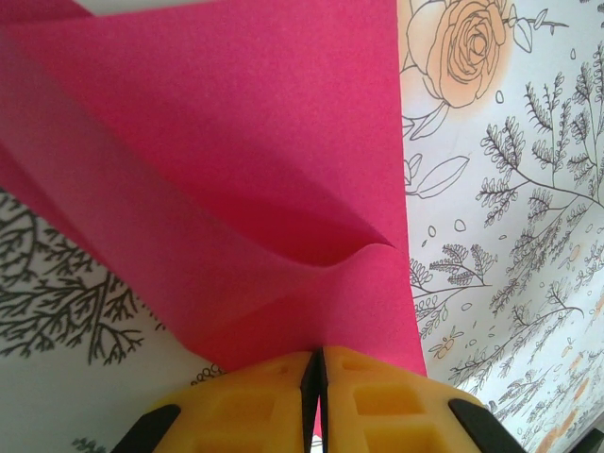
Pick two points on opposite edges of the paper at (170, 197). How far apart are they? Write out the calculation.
Actual span ≈ 7.0 cm
Opposite edges: (35, 208), (401, 180)
Span in the image = sqrt((401 - 35)^2 + (208 - 180)^2) = 367 px
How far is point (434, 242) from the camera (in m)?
0.105
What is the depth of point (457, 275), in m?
0.119
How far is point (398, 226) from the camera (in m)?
0.092
